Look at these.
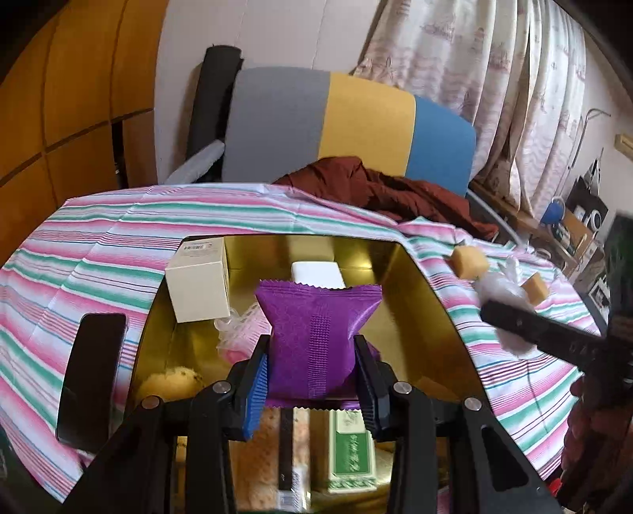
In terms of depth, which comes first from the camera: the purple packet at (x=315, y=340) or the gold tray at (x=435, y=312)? purple packet
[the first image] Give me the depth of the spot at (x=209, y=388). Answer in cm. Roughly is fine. 7
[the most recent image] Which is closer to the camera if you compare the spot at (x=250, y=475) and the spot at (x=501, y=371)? spot at (x=250, y=475)
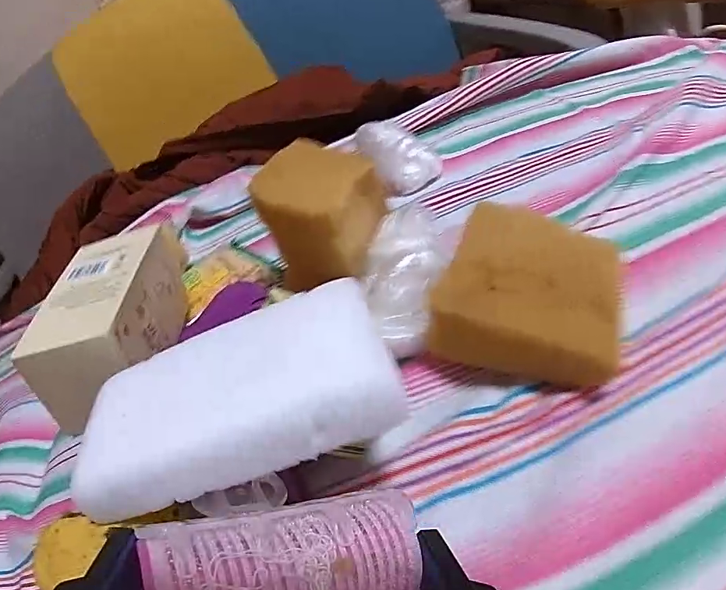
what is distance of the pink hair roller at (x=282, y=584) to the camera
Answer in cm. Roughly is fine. 9
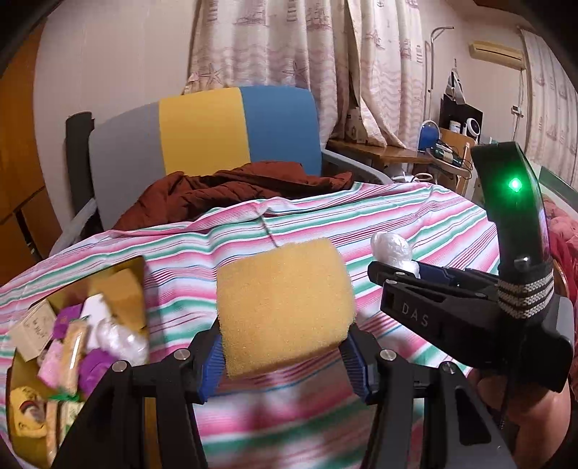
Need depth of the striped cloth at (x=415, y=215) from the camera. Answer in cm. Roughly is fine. 45
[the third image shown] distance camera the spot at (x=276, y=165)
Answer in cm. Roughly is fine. 62
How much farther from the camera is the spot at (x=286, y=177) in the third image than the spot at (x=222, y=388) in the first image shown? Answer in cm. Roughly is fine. 52
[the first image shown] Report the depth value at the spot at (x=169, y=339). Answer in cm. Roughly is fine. 20
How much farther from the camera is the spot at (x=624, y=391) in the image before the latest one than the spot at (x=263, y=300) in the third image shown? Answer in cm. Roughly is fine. 5
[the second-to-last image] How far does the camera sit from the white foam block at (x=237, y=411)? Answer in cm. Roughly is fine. 11
